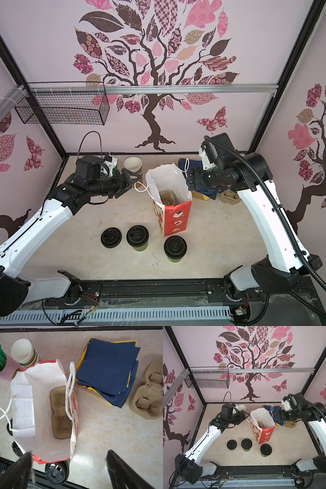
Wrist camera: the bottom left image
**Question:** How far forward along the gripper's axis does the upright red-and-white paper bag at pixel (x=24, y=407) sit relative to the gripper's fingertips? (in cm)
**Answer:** 15

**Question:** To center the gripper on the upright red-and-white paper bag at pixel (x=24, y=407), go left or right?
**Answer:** left

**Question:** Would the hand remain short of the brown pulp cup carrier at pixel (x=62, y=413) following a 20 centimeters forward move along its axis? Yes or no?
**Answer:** Yes

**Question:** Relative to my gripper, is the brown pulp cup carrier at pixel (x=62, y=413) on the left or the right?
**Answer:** left

